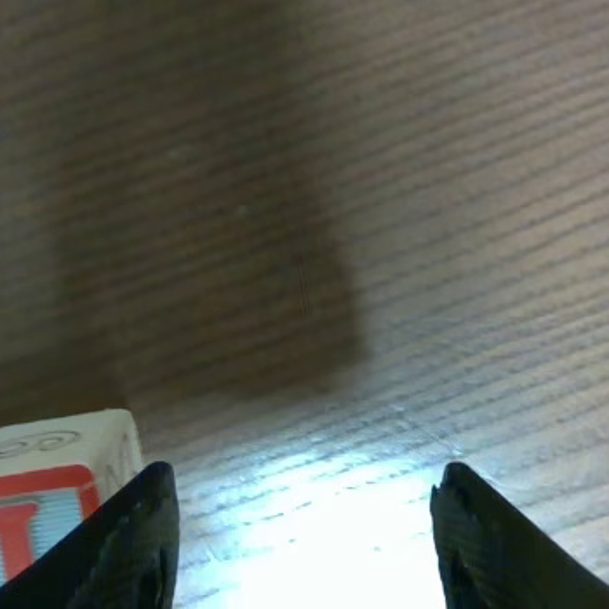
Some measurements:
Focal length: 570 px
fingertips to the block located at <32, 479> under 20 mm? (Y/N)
N

